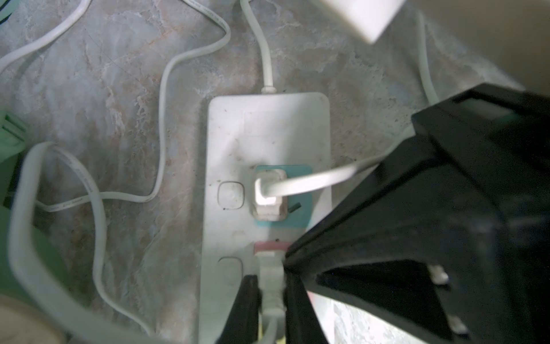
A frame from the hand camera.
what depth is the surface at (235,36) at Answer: 15.6 centimetres.
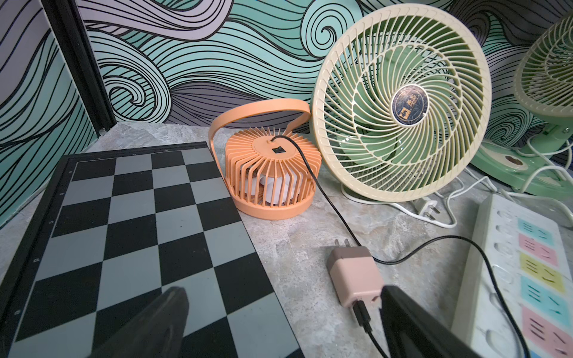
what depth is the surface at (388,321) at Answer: 8.7 centimetres.
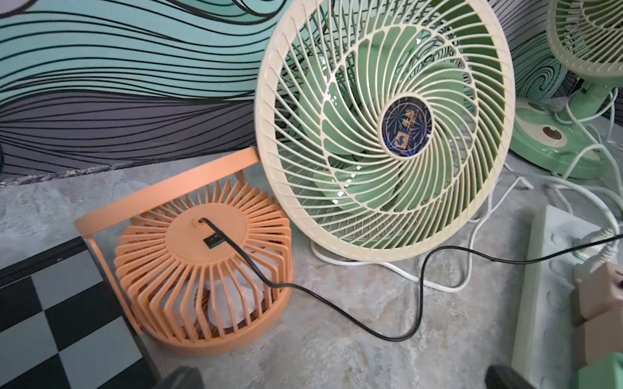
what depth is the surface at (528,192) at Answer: 37.9 centimetres.
